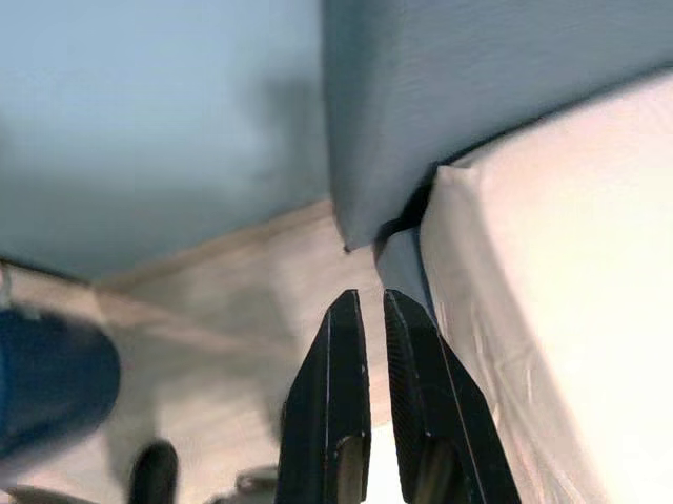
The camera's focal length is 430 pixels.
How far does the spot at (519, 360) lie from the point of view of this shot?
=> Roughly 0.347 m from the viewpoint.
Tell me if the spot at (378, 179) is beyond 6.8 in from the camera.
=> yes
